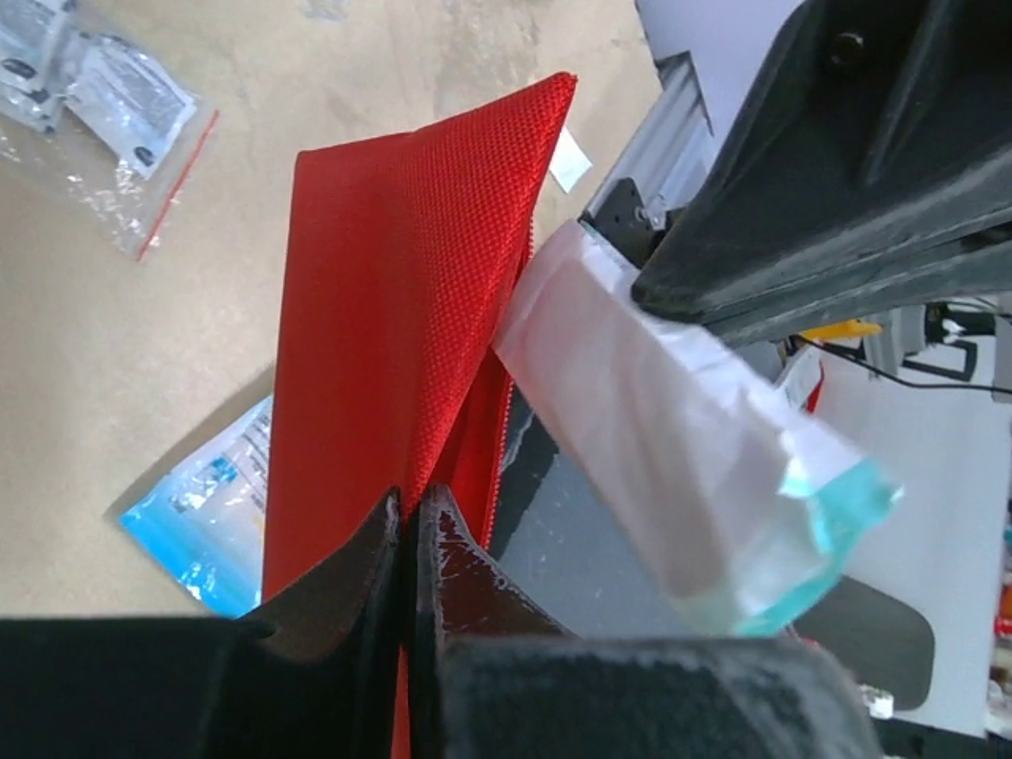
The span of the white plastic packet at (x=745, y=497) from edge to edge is 0.03 meters.
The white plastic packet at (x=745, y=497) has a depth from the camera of 0.08 meters.
